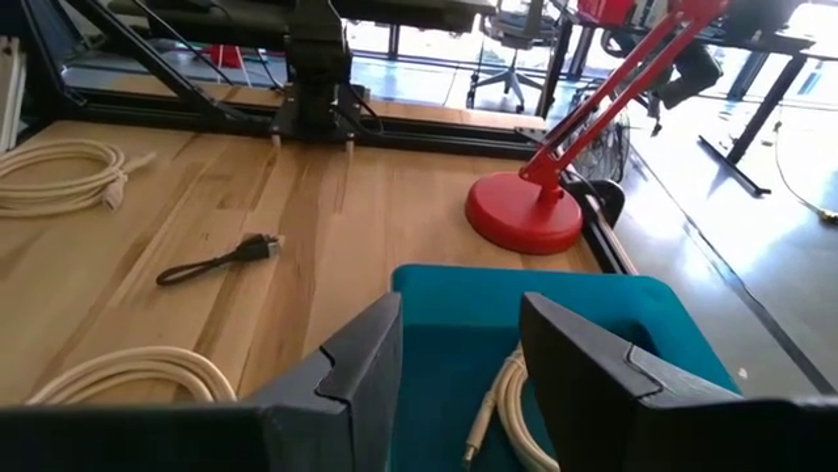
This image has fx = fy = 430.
forward gripper travel left to the teal bin near (x=461, y=300) (cm)	25
